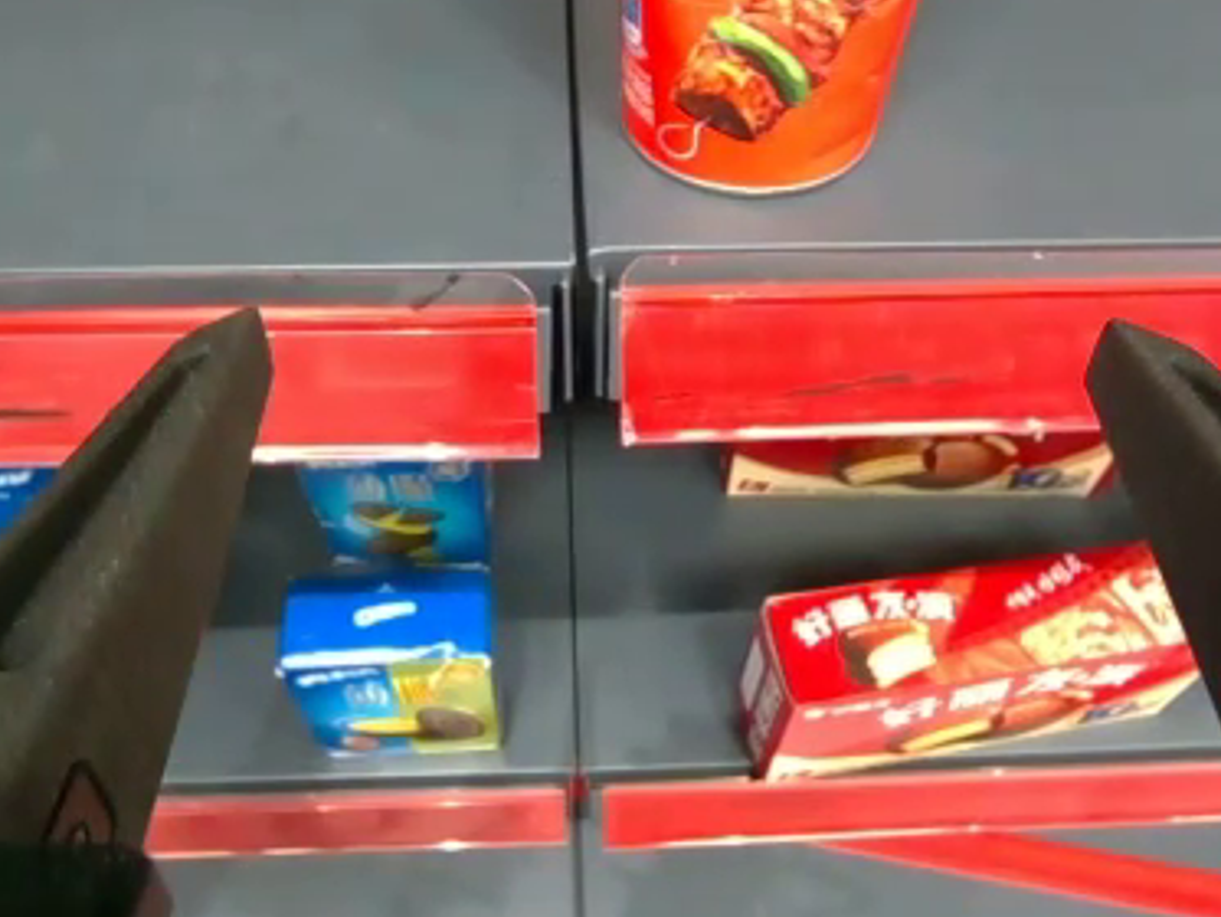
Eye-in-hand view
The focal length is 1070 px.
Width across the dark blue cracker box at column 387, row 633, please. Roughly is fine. 10 centimeters
